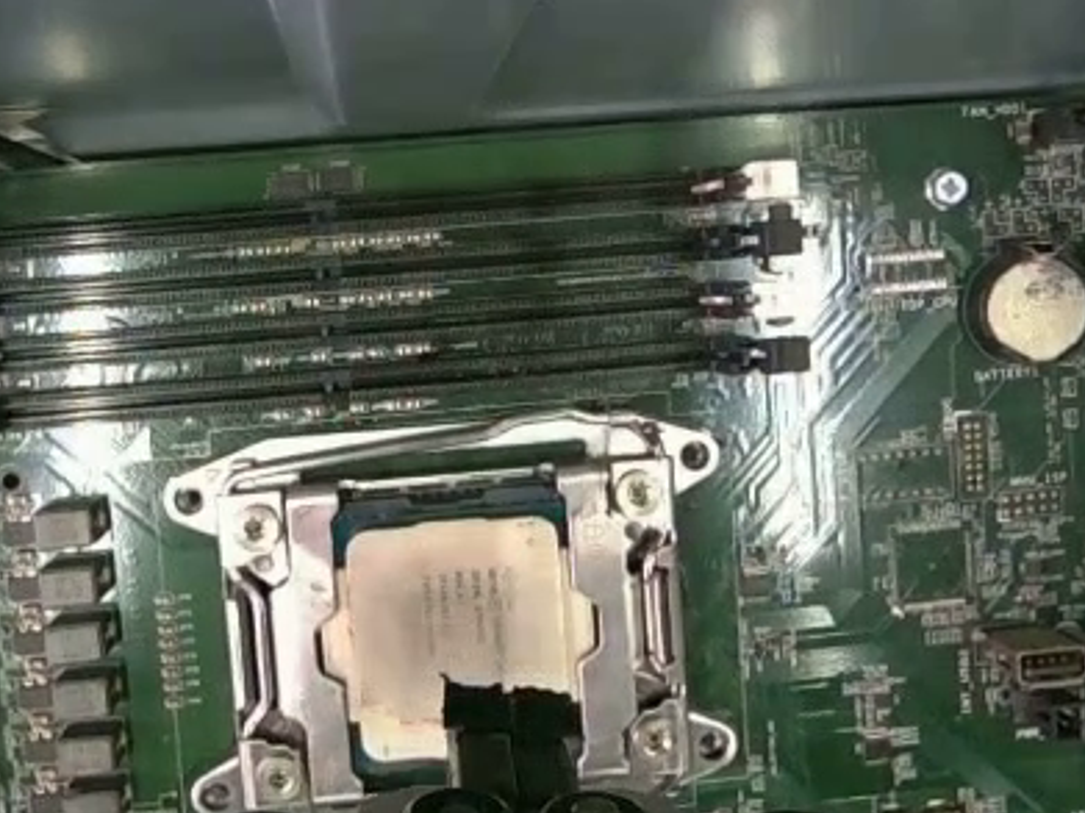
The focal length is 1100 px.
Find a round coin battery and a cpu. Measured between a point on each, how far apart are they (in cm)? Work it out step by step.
Round coin battery: at (1028, 303), depth ≈ 20.6 cm
Cpu: at (459, 611), depth ≈ 20.0 cm
Difference in the image plane ≈ 12.1 cm
Depth difference = 20.6 − 20.0 = 0.6 cm
Distance = √(difference in the image plane² + depth difference²) = √(12.1² + 0.6²) = 12.1 cm
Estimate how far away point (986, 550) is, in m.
0.214
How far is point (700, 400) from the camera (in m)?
0.209
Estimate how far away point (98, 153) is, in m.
0.201
